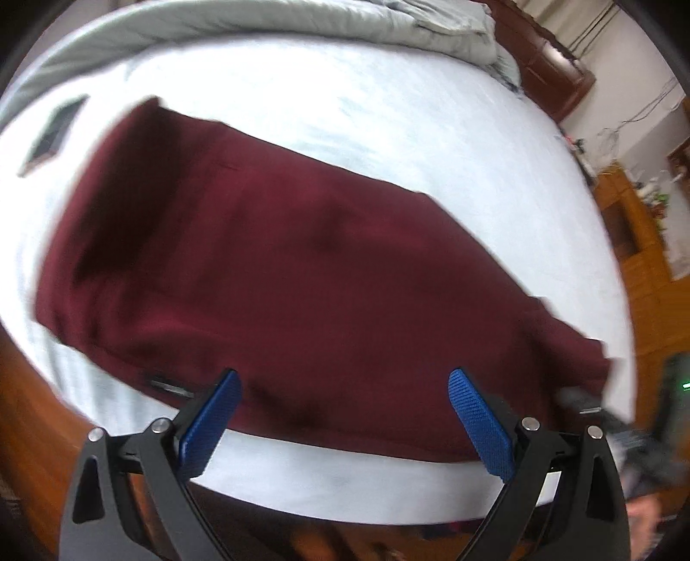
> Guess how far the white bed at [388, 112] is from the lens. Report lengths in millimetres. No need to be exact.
~311 mm
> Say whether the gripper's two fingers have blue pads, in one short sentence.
Yes, both gripper fingers have blue pads.
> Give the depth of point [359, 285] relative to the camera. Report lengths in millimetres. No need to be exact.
~174 mm
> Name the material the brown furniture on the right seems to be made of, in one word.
Wood
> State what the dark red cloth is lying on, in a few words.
On the white bed
